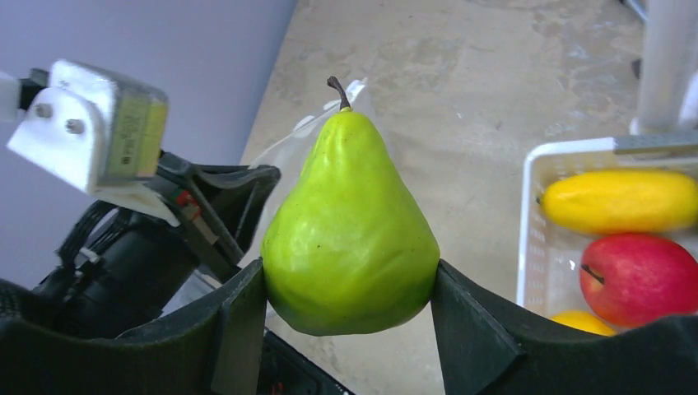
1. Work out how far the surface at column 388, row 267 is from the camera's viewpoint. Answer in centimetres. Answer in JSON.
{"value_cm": 11.4}
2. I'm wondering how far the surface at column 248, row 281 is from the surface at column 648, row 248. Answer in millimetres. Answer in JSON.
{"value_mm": 299}
